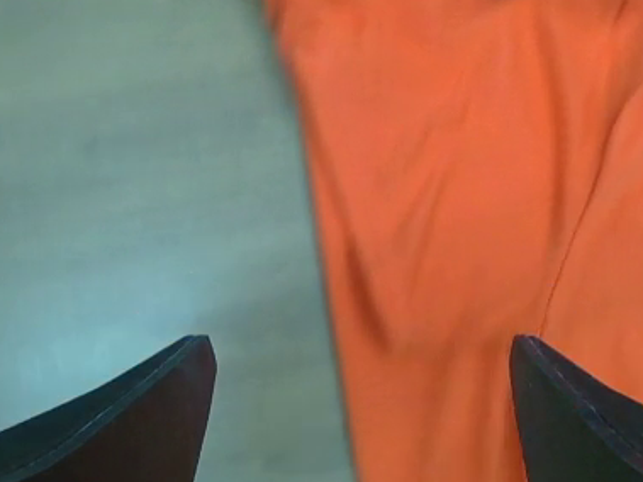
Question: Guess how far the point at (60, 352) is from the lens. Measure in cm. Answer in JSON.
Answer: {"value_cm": 31.5}

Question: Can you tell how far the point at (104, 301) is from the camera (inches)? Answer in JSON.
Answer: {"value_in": 12.6}

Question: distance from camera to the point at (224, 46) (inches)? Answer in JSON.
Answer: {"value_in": 13.2}

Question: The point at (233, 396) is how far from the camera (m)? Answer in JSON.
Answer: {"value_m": 0.319}

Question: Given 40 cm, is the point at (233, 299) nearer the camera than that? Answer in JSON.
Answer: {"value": true}

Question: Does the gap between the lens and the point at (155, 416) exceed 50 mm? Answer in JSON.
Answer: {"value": true}

